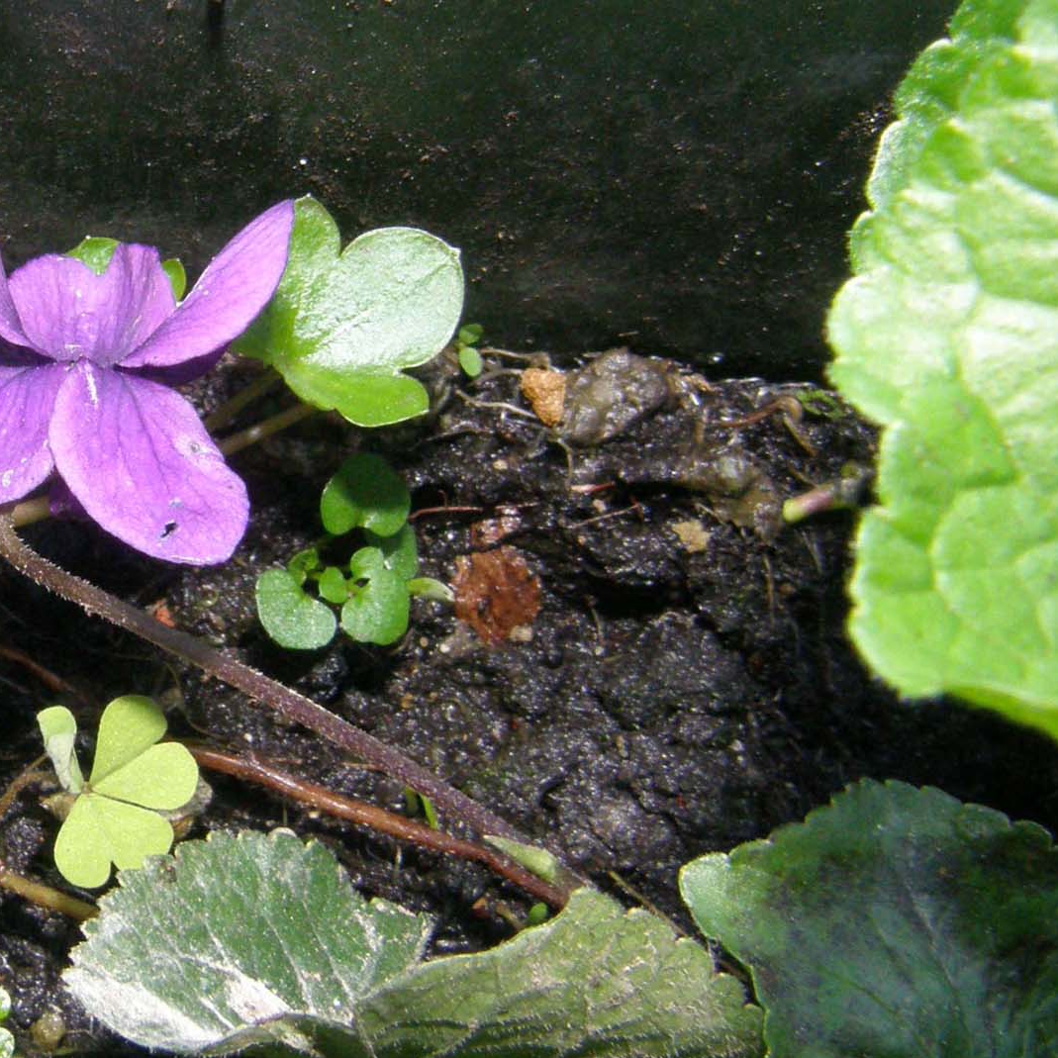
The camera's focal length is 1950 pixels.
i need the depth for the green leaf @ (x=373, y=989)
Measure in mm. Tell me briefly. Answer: The range from the camera to the green leaf @ (x=373, y=989) is 93 mm.
